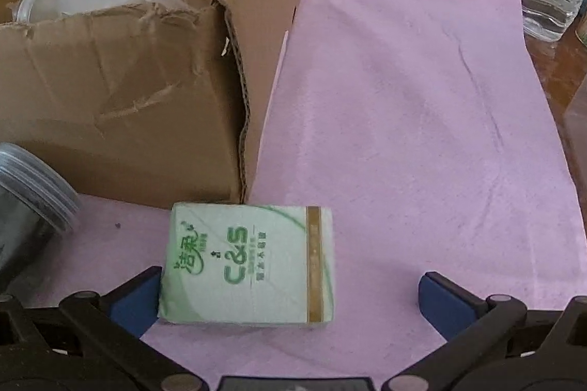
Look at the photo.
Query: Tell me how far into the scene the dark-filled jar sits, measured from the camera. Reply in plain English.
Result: About 4.7 inches from the camera.
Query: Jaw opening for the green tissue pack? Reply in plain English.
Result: Somewhere near 2.2 inches.
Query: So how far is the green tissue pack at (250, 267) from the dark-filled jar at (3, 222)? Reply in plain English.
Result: They're about 4.0 inches apart.
